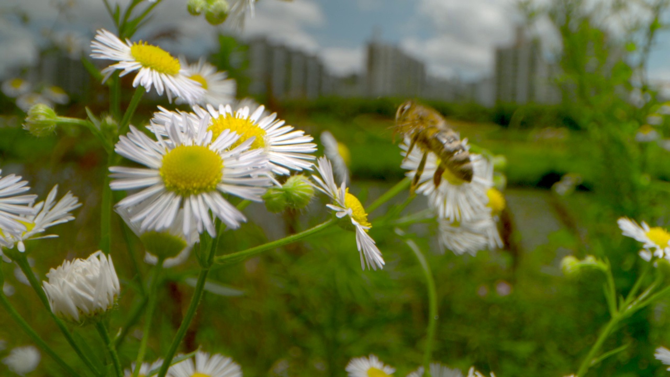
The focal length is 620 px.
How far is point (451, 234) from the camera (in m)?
0.103
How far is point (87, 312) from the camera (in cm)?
5.9
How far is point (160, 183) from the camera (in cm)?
5.9
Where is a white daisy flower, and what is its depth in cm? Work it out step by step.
Position in the image: (260, 130)
Edges: (160, 109), (313, 157)
Span in the image = √((313 - 160)² + (157 - 109)²) = 160 px
Actual span ≈ 1.8 cm
Distance = focal length · actual span / span in the image = 620 · 1.8 / 160 = 7.0 cm
